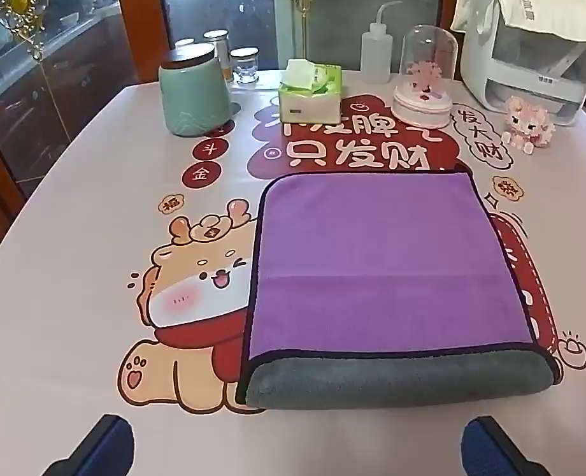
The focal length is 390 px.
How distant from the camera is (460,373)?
1.000 feet

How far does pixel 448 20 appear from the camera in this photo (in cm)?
73.0

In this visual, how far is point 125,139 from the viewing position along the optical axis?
2.141 ft

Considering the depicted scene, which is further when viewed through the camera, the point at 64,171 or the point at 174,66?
the point at 64,171

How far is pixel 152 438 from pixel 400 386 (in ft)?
0.716

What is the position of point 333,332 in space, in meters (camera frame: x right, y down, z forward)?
(0.038, 0.087, 0.354)

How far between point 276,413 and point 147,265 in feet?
0.758

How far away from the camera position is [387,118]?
2.142 feet

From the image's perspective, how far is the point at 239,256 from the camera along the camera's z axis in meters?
0.433

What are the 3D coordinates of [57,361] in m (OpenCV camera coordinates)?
(-0.250, 0.120, 0.344)

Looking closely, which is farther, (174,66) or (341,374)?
(174,66)

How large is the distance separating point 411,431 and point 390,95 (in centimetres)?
62.9

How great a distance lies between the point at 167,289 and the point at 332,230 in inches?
7.67

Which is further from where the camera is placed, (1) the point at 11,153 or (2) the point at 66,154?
(1) the point at 11,153

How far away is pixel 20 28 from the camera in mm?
744

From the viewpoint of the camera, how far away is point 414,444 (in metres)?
0.279

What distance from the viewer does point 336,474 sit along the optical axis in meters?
0.266

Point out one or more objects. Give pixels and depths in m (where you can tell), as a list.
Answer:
- green canister (194, 92): 0.575 m
- table (28, 334): 0.369 m
- pink toy (527, 122): 0.564 m
- glass dome (424, 80)
- purple towel (379, 264): 0.412 m
- squeeze bottle (376, 51): 0.721 m
